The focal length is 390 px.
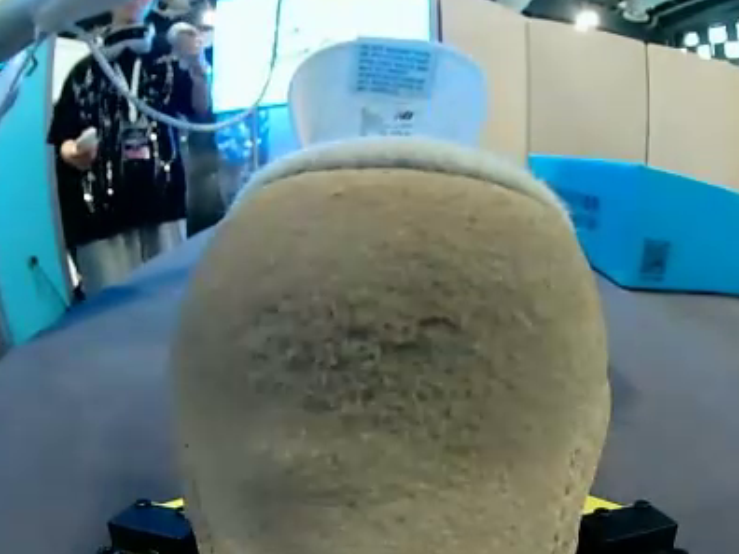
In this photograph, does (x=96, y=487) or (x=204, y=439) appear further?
(x=96, y=487)

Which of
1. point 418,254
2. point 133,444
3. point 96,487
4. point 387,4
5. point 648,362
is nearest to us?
point 418,254

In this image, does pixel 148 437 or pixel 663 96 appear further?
pixel 663 96

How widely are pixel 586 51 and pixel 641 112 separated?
0.515 metres

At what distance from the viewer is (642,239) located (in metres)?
0.354

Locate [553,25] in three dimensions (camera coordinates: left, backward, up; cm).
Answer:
(-108.2, -189.9, 163.7)

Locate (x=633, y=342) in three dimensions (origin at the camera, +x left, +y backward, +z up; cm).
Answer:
(-20.4, -25.3, -4.3)

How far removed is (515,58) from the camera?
198.1 centimetres

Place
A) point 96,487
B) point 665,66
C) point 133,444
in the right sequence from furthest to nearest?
point 665,66
point 133,444
point 96,487

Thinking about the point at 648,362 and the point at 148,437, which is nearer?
the point at 148,437

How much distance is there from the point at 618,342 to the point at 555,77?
235.7 centimetres

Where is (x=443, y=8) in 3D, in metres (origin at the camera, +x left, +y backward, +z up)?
(-0.344, -1.676, 1.421)

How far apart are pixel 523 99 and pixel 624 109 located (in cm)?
67.3

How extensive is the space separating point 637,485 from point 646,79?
2763 millimetres

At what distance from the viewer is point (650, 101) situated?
1.872m

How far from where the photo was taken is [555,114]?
205.7 centimetres

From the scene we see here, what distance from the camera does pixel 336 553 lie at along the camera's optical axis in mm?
45

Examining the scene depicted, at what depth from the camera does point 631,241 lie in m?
0.362

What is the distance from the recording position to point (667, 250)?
353 millimetres

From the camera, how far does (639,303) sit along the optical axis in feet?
1.087

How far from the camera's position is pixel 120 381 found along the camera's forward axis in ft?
0.730

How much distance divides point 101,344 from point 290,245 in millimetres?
320

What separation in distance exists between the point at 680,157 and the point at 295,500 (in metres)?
2.813
